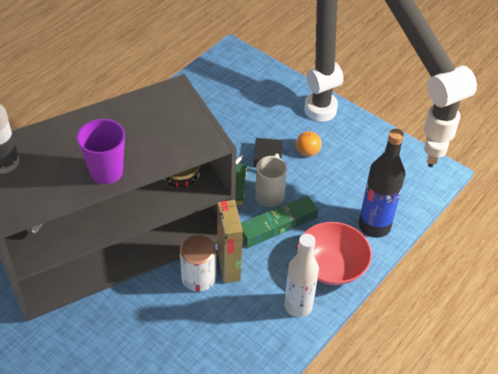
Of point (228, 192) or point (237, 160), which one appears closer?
point (228, 192)

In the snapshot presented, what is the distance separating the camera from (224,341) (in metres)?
1.700

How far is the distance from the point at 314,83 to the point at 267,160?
26.2 cm

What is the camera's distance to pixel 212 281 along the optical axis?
5.814 feet

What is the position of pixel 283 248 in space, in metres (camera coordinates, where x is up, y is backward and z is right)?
(-0.138, -1.855, 0.077)

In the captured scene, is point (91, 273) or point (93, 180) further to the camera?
point (91, 273)

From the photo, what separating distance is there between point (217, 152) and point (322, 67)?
0.489 metres

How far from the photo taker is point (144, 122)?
1685mm

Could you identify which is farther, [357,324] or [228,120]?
[357,324]

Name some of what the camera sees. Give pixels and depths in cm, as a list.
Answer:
- box (229, 241): 167.5 cm
- cup (103, 141): 157.9 cm

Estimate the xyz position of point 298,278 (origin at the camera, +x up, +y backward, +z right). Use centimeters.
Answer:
(-18.1, -163.7, 9.8)

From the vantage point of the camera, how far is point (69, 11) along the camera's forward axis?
3769mm

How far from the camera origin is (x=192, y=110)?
1712 mm

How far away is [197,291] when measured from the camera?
1.775 m

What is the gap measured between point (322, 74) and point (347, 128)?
16.8 cm

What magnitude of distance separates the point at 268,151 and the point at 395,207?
354 mm

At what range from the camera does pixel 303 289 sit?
1.661 m

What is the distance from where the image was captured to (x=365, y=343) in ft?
8.897
